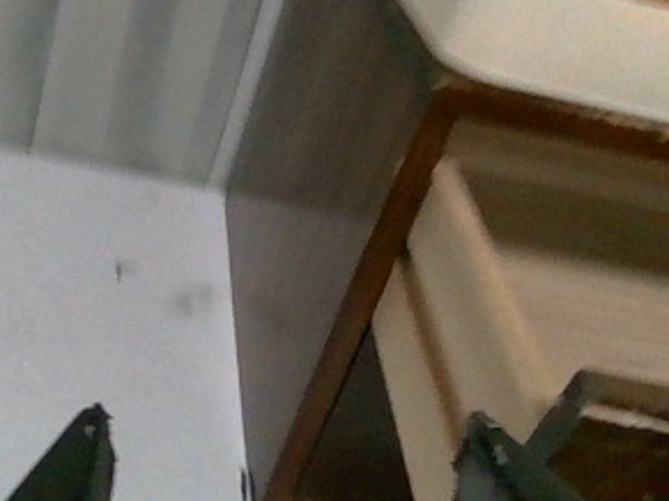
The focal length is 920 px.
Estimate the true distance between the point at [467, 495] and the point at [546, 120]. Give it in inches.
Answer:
approx 9 in
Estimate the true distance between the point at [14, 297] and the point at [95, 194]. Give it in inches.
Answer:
approx 5 in
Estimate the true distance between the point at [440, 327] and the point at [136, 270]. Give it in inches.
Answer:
approx 12 in
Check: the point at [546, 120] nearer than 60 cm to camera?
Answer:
Yes
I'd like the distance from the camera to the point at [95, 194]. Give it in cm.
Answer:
The depth is 59 cm.
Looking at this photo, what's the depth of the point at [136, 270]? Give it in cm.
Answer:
54 cm, roughly.
